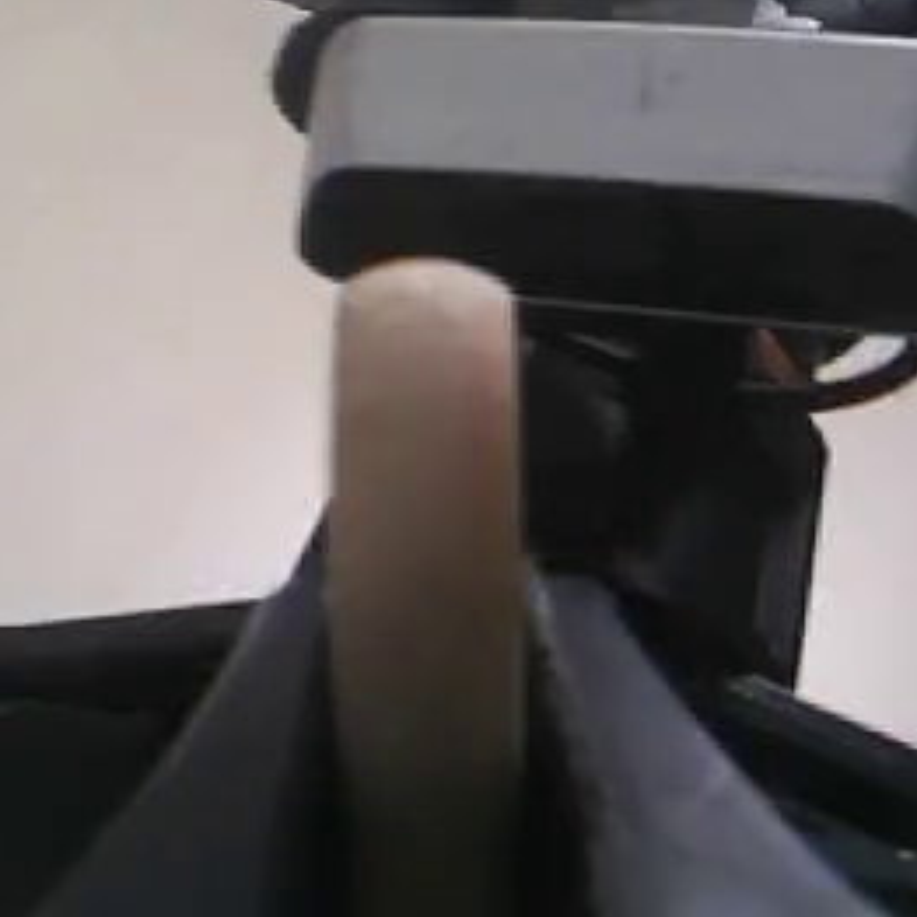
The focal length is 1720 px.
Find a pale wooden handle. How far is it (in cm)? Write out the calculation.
Location: (425, 509)
Edge pixels: (334, 715), (526, 715)
Apparent size = 526 - 334 = 192 px
Physical size: about 1.0 cm
Distance = focal length * physical size / apparent size = 1720 * 1.0 / 192 = 9.0 cm
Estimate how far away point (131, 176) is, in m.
0.74
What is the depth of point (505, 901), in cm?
9.5
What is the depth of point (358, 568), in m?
0.09
